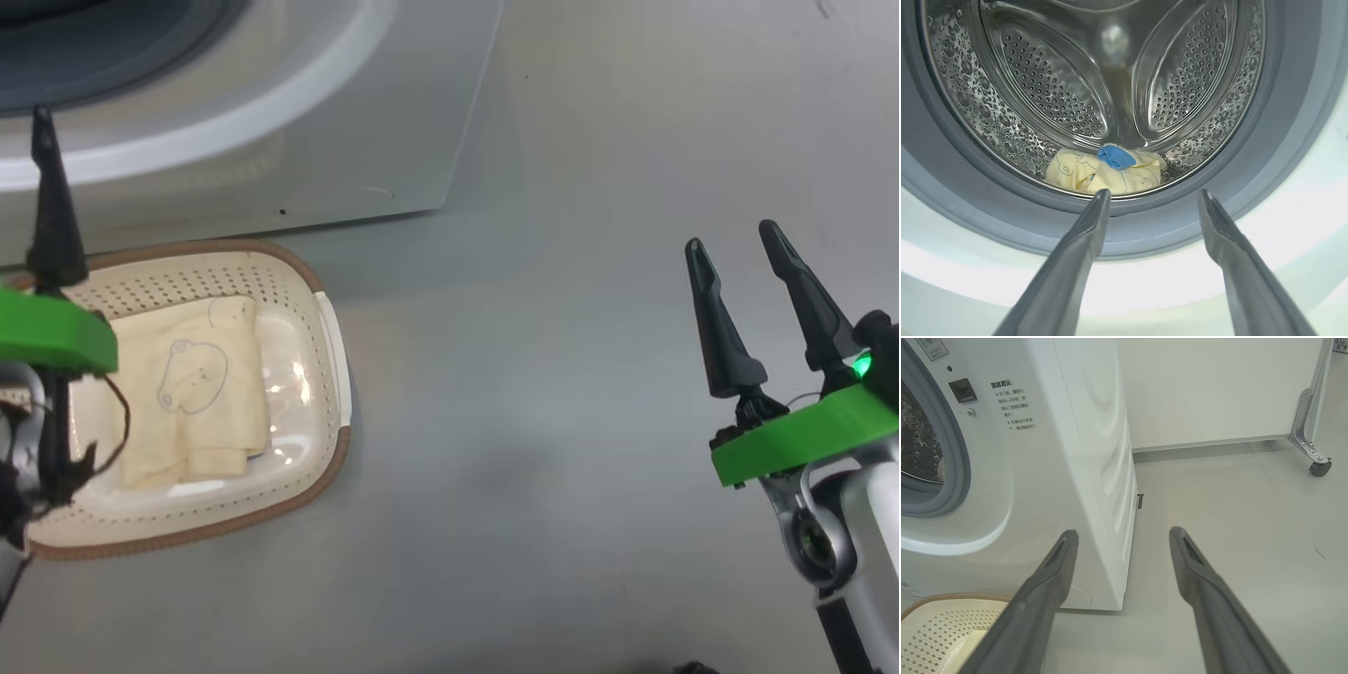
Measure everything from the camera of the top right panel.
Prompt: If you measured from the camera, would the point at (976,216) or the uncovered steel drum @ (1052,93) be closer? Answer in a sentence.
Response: Weighing the point at (976,216) against the uncovered steel drum @ (1052,93) for camera distance, the nearer is the point at (976,216).

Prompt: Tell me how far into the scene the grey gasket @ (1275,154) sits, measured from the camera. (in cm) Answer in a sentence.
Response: The grey gasket @ (1275,154) sits 15.7cm from the camera.

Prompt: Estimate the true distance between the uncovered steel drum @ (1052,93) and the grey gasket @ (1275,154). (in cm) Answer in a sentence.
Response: Between the uncovered steel drum @ (1052,93) and the grey gasket @ (1275,154), the distance is 44.4cm.

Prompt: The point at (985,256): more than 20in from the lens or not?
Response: no

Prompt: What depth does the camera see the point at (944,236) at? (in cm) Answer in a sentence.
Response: In this image, the depth of the point at (944,236) is roughly 22.4cm.

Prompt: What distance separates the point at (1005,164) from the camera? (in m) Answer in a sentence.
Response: The distance between the lens and the point at (1005,164) is 0.270m.

